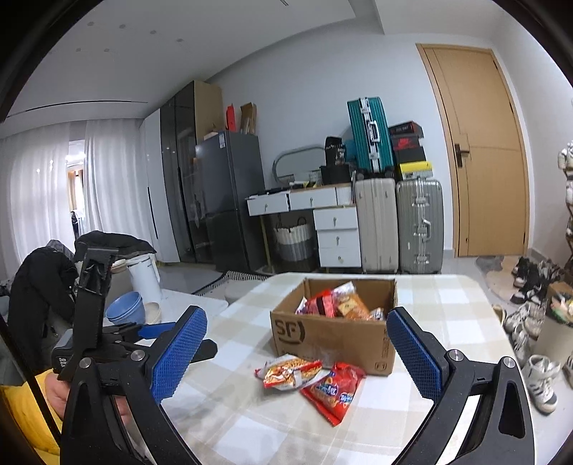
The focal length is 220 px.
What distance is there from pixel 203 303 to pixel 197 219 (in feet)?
6.044

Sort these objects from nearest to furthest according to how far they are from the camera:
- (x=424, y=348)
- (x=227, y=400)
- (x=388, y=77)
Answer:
(x=424, y=348) < (x=227, y=400) < (x=388, y=77)

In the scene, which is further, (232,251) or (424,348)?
(232,251)

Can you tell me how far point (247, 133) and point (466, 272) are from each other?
8.178ft

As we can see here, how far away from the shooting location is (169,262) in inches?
115.69

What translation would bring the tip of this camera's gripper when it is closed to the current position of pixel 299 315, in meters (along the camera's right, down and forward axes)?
(0.002, 0.060, 0.179)

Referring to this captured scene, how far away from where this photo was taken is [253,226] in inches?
83.11

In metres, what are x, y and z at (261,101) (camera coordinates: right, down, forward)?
(-0.408, -1.679, 2.082)

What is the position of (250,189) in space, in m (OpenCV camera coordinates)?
(-0.459, -0.593, 2.103)

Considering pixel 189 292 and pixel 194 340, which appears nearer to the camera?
pixel 194 340

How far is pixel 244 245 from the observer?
2050 millimetres

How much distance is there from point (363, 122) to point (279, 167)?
1.041 m

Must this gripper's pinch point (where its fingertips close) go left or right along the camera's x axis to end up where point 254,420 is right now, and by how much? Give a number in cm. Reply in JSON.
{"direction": "left", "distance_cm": 6.0}

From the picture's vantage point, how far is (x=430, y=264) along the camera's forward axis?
1413mm

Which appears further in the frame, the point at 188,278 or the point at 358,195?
the point at 188,278

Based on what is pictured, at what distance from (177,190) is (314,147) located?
1.751 meters

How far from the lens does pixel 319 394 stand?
242 mm

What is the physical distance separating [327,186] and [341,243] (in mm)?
449

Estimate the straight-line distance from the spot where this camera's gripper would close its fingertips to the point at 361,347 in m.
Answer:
0.196

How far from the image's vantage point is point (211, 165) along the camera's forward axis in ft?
6.546

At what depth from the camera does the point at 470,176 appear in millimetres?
1458

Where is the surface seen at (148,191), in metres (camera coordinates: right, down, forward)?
(-2.243, -0.859, 2.697)

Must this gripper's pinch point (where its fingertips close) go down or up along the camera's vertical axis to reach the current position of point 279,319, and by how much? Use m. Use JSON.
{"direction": "down", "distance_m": 0.072}

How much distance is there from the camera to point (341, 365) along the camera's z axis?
9.77 inches

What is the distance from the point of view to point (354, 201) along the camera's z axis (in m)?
1.577

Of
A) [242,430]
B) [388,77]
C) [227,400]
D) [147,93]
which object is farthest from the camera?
[147,93]

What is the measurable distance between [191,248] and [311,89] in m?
2.351
